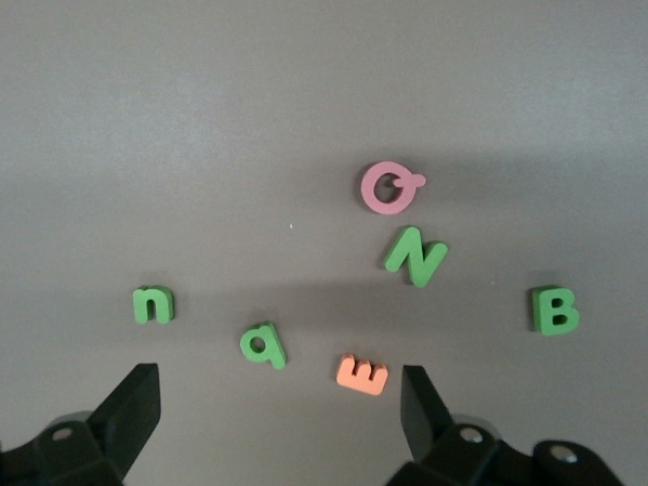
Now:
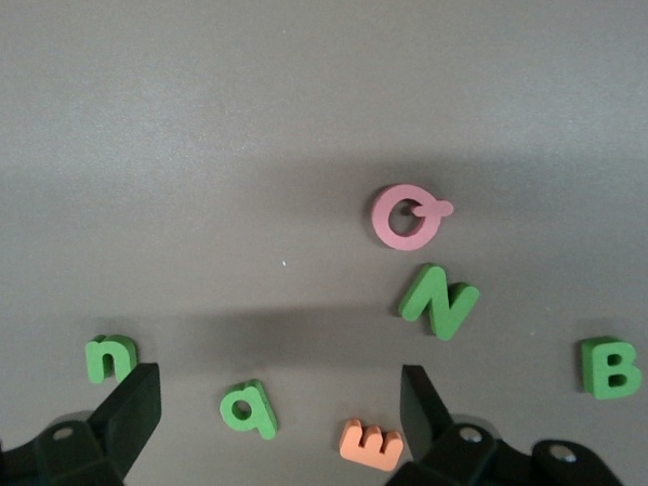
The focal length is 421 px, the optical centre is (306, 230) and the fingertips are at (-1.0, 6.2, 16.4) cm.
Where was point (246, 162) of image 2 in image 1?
[260, 145]
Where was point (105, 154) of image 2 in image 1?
[147, 139]
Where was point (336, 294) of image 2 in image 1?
[333, 251]
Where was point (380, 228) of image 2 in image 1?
[367, 197]
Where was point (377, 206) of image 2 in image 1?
[364, 179]
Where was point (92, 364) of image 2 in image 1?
[138, 307]
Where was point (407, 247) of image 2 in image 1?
[389, 212]
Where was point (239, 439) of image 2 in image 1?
[255, 369]
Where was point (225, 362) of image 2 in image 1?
[244, 306]
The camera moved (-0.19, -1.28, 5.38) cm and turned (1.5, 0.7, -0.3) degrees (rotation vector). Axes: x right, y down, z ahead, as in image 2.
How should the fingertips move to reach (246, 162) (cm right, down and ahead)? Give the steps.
Same point in image 1: (260, 145)
Lens distortion: small
Corrected for the turn = (260, 145) rotated by (-1.5, -0.7, 0.3) degrees = (255, 156)
Disparity in x = 255 - 246 = 9 px, too small to triangulate
Depth ≈ 20.8 cm
Right of the camera = (x - centre x) × depth / focal length = (246 - 306) × 20.8 / 421 = -3.0 cm
Down from the camera = (y - centre y) × depth / focal length = (162 - 230) × 20.8 / 421 = -3.4 cm
From the fingertips = (right, down, depth) - fingertips = (-3.0, -3.4, 20.8) - (-1.0, 6.2, 16.4) = (-2.0, -9.6, 4.4) cm
Between the fingers? no
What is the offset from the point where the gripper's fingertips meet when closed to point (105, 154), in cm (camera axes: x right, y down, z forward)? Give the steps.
Same point in image 1: (147, 139)
Lens distortion: small
Corrected for the turn = (147, 139) rotated by (-1.5, -0.7, 0.3) degrees = (142, 149)
Disparity in x = 142 - 105 = 37 px
Pixels from centre = 142 - 306 = -164 px
Depth = (focal length × move right - pixels from centre × move ahead) / disparity = (421 × (-0.19) - (-164) × 5.38) / 37 = (-79.99 - (-882.32)) / 37 = 802.33 / 37 = 21.7 cm
Right of the camera = (x - centre x) × depth / focal length = (105 - 306) × 21.7 / 421 = -10.4 cm
Down from the camera = (y - centre y) × depth / focal length = (154 - 230) × 21.7 / 421 = -3.9 cm
From the fingertips = (right, down, depth) - fingertips = (-10.4, -3.9, 21.7) - (-1.0, 6.2, 16.4) = (-9.4, -10.1, 5.3) cm
Between the fingers? no
